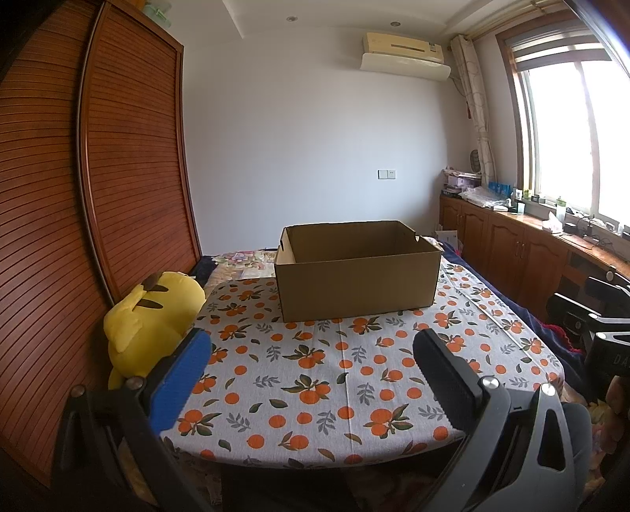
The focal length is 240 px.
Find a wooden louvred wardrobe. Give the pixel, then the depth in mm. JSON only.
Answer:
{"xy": [117, 177], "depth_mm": 595}

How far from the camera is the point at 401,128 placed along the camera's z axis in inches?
74.75

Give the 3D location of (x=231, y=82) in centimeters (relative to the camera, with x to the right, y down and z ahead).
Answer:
(-75.5, -164.8, 168.5)

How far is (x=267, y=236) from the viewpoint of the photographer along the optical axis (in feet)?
7.493

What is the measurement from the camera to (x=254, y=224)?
2.230 meters

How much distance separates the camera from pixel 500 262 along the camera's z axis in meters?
1.367

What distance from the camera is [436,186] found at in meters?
2.106

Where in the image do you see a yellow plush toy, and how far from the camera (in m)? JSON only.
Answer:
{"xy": [151, 322], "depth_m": 0.538}

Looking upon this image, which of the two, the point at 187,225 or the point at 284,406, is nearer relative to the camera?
the point at 284,406

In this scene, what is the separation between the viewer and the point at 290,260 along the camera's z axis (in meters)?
0.563

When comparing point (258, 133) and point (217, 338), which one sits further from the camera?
point (258, 133)

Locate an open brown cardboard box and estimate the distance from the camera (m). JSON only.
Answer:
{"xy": [356, 282], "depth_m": 0.413}

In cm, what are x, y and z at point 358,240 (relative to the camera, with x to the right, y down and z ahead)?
(11.8, -5.4, 62.3)

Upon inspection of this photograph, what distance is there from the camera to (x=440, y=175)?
206.5 cm

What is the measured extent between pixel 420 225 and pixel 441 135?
3.149 feet

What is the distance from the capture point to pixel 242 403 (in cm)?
27.4

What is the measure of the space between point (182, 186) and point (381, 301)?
45.31 inches

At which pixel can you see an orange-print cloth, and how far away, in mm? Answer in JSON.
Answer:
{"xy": [315, 378], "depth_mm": 317}

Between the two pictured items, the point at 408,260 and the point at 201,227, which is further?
the point at 201,227

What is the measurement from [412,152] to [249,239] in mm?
1782

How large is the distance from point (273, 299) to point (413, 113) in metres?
2.232
